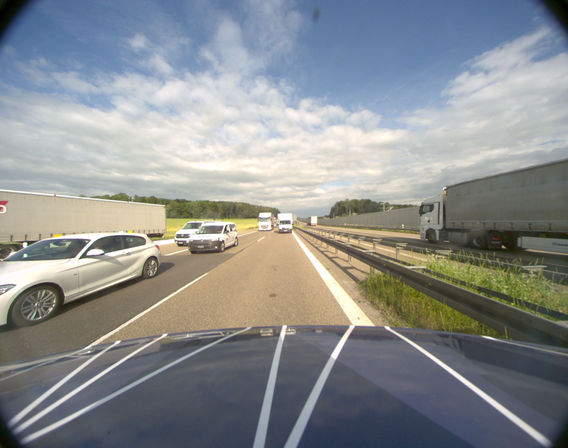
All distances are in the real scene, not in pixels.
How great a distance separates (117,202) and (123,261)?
17.2 metres

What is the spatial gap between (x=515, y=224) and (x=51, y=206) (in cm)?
2736

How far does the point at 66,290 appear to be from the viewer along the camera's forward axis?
144 inches

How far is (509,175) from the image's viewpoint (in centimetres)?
959

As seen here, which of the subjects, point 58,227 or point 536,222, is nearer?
point 536,222

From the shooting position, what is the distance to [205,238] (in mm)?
10851

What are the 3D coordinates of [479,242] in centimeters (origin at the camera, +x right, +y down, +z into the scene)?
(1102, 93, 1133)

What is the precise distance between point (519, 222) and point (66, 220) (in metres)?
27.2

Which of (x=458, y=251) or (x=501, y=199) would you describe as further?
(x=458, y=251)

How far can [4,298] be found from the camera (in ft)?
9.40

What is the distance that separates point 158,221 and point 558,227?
28261mm

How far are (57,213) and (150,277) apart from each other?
577 inches

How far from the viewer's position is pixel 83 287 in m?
3.97

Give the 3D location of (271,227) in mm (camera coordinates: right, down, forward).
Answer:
(-2948, 195, 44243)

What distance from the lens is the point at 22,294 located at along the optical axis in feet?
10.0

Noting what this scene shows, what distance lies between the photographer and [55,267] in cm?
378

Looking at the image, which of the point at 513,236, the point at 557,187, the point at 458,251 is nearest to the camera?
the point at 557,187

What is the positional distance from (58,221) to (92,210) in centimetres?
222

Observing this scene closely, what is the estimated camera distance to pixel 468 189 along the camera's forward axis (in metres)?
12.2

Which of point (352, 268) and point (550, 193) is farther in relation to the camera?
point (550, 193)

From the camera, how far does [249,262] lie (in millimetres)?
8637

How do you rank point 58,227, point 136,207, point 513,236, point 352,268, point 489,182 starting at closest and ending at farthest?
point 352,268 → point 513,236 → point 489,182 → point 58,227 → point 136,207

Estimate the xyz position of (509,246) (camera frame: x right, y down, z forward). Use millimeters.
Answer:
(11043, 1000, 9812)
